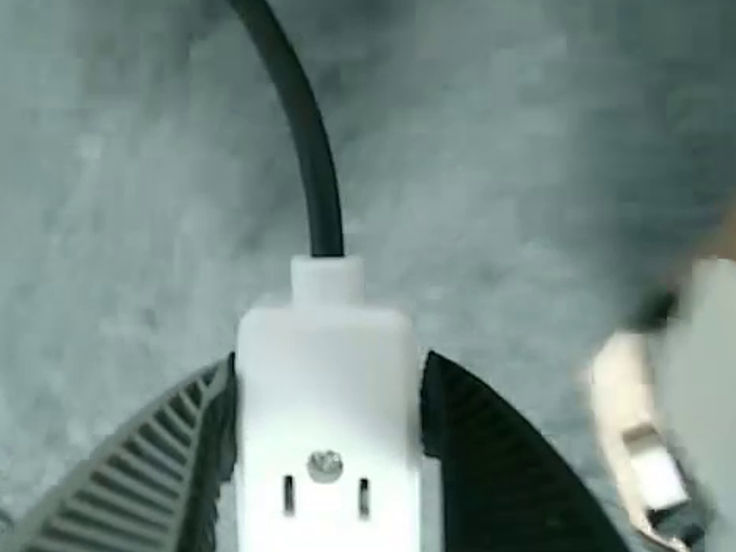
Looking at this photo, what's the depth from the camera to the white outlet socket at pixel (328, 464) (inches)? 4.7 in
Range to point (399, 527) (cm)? 11.9 cm
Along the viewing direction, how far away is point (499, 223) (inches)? 7.2 in
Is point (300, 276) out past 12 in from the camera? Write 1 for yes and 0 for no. 0
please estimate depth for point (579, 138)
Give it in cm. 17.5 cm
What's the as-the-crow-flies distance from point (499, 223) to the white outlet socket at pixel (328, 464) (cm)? 8.8 cm
